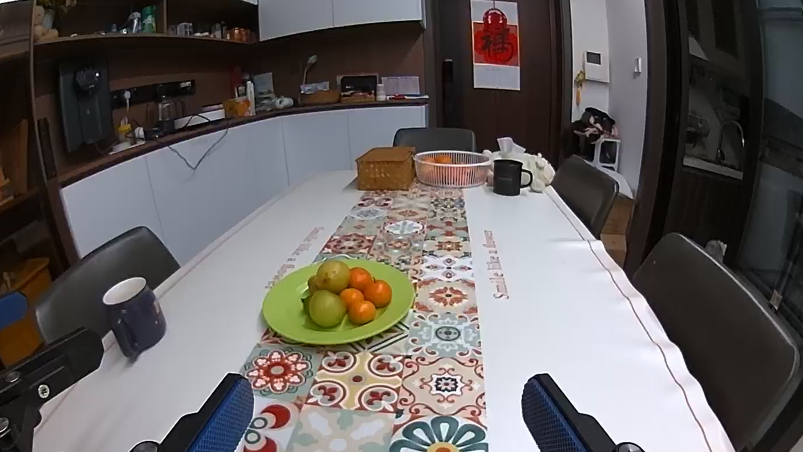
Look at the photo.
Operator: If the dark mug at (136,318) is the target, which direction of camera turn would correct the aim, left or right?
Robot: left
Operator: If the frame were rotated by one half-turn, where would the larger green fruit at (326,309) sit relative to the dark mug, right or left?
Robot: left
